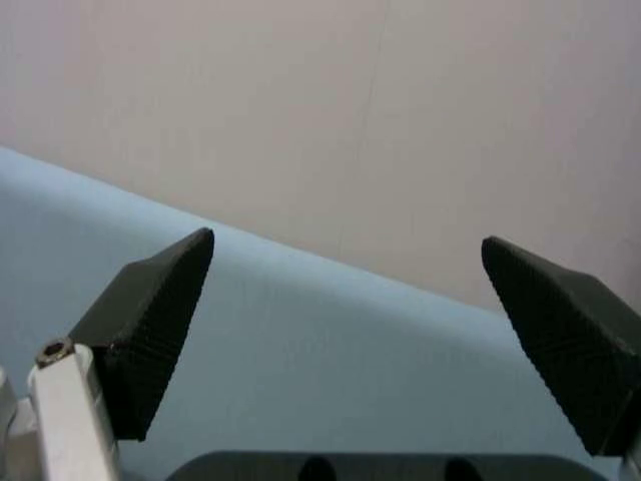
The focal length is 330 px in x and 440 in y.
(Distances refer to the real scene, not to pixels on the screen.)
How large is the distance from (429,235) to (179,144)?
0.549 meters

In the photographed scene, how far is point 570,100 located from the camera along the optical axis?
0.677 metres

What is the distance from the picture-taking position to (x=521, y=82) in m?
0.667

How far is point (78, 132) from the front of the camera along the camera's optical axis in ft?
2.143

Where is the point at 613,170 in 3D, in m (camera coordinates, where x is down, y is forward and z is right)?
(-0.113, 0.707, 0.647)

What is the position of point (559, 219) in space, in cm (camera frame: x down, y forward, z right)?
(-3.4, 72.3, 54.1)

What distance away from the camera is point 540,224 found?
72.4cm

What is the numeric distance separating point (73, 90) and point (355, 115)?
56.5 centimetres

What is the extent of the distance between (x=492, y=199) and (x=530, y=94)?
0.574ft

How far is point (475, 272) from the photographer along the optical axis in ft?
2.416

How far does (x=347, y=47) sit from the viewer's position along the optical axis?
2.090ft

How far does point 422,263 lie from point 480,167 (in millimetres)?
196

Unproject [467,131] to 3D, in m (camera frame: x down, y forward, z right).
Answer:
(-0.171, 0.683, 0.315)

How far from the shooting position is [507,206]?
714 millimetres

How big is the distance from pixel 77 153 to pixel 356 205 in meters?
0.583

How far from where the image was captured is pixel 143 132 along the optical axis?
25.81 inches

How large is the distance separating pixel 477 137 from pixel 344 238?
32.4 cm

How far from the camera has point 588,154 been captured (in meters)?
0.700
